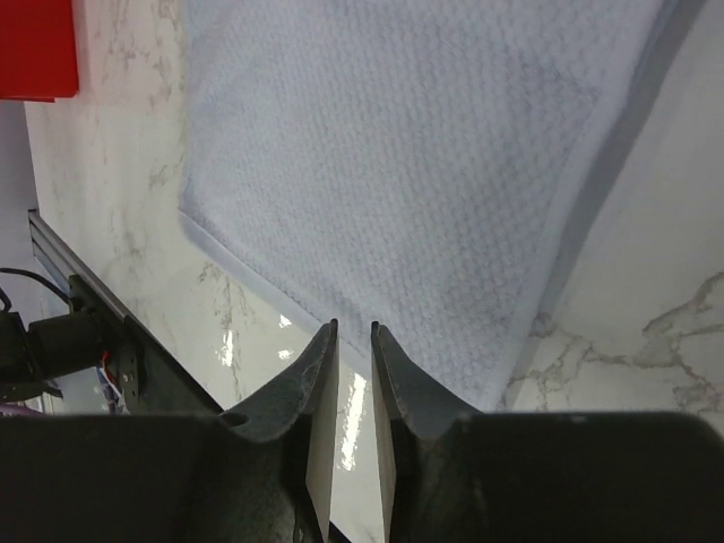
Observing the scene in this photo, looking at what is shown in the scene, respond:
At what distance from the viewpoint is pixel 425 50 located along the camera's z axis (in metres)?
0.160

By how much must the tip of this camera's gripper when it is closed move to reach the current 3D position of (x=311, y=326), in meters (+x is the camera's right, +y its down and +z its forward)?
(-0.024, 0.008, 0.089)

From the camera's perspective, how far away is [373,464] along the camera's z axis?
0.227 meters

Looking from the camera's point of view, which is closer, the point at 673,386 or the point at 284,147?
the point at 673,386

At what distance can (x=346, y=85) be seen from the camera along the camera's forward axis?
0.189 meters

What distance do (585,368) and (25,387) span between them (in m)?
0.478

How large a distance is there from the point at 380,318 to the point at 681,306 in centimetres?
11.3

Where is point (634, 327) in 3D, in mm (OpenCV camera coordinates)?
(82, 16, 131)

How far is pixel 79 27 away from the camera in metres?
0.384

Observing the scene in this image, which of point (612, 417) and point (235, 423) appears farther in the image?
point (235, 423)

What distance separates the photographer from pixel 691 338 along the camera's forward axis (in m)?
0.122

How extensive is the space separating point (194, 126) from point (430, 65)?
181 millimetres

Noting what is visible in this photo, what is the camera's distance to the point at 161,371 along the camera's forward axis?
0.401 m

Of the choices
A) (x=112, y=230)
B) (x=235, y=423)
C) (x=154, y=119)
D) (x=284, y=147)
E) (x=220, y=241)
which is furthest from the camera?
(x=112, y=230)

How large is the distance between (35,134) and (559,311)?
0.651 metres

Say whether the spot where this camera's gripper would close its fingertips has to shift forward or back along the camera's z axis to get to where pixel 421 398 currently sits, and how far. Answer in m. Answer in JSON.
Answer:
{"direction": "back", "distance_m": 0.065}

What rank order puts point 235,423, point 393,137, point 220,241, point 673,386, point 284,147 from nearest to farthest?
point 235,423 → point 673,386 → point 393,137 → point 284,147 → point 220,241

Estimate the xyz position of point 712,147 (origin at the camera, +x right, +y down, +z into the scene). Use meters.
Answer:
(0.089, -0.032, 0.111)

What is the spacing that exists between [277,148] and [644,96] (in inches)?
6.45

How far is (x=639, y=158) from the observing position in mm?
122

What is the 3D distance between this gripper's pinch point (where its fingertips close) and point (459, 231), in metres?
0.056

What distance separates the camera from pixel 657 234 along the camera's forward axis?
4.83 inches

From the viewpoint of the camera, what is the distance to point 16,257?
2.232ft

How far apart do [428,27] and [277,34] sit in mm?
89

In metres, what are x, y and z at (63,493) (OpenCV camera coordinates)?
(-0.021, 0.015, 0.031)

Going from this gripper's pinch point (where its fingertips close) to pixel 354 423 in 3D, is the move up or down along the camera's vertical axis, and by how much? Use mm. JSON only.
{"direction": "down", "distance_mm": 58}

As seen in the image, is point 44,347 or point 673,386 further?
point 44,347
